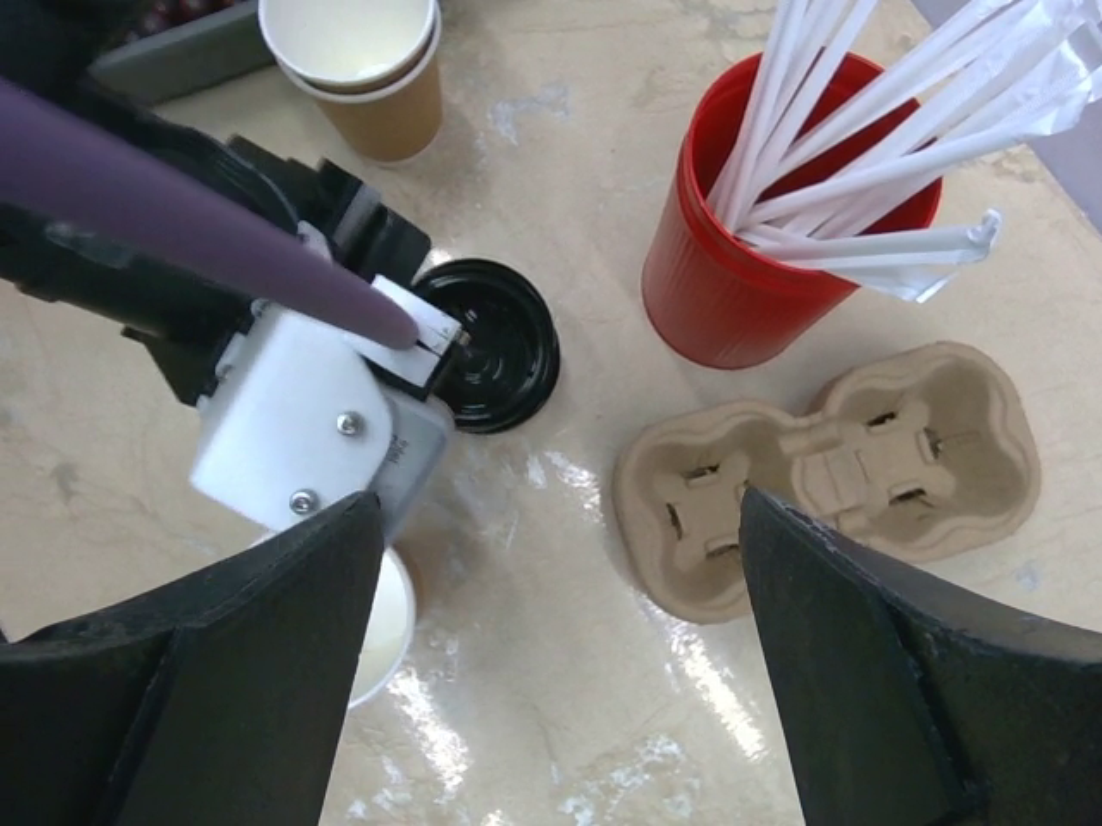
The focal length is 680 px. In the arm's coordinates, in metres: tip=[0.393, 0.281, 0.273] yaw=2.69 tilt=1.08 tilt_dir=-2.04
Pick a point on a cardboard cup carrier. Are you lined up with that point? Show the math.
Cardboard cup carrier: pixel (827, 467)
Spot straight below the gripper: (550, 541)
Gap right in the image ≈ 0.140 m
Gap up in the image ≈ 0.035 m
Image right, in the arm's axes = (cos(yaw), sin(yaw)) = (cos(2.69), sin(2.69)) = (-0.900, 0.436)
Image up, in the arm's axes = (-sin(yaw), cos(yaw)) = (-0.436, -0.900)
Move = gap right · image right + gap up · image up = 0.140 · (-0.900, 0.436) + 0.035 · (-0.436, -0.900) = (-0.141, 0.030) m
Target = tip + move = (0.393, 0.281) + (-0.141, 0.030) = (0.252, 0.311) m
Distance to move = √((-0.141)² + 0.030²) = 0.144 m
Lined up (within 0.02 m)? 0.144 ≥ 0.02, so no
